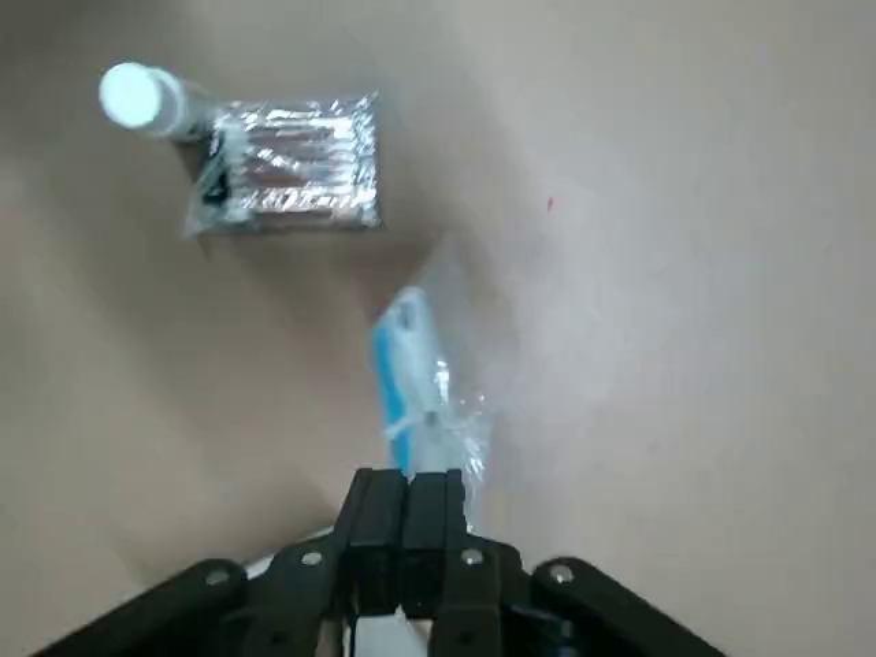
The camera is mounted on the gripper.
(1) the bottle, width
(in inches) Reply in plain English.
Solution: Side to side, the width of the bottle is about 1.3 inches.
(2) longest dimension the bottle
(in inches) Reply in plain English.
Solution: The longest side of the bottle is approximately 2.2 inches.
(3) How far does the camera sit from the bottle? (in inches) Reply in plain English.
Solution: From the viewpoint of this photo, the bottle is 9.7 inches away.
